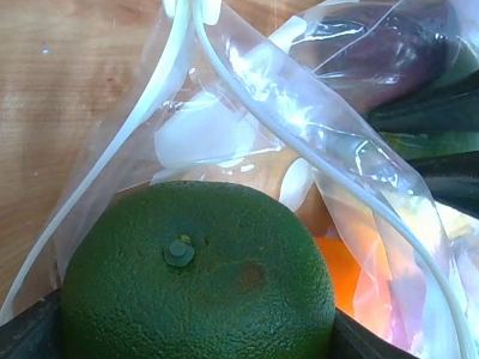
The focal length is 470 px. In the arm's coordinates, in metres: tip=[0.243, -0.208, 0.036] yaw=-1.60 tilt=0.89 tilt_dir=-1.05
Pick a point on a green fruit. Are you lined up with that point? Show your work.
Green fruit: at (198, 304)
Going straight down, the gripper lands at: (134, 272)
Error right in the image ≈ -0.027 m, ignoring height (the point only appears right of the landing spot because of the viewpoint)
Error up in the image ≈ 0.025 m, ignoring height (the point only appears below the landing spot because of the viewpoint)
Image right, in the arm's axes = (cos(yaw), sin(yaw)) = (cos(-1.60), sin(-1.60)) = (-0.029, -1.000)
Image up, in the arm's axes = (-sin(yaw), cos(yaw)) = (1.000, -0.029)
Move = error right × image right + error up × image up = -0.027 × (-0.029, -1.000) + 0.025 × (1.000, -0.029) = (0.026, 0.026) m
Target = tip + move = (0.243, -0.208) + (0.026, 0.026) = (0.269, -0.182) m
Distance to move = √(0.026² + 0.026²) = 0.037 m
Lined up (within 0.02 m)? 0.037 ≥ 0.02, so no
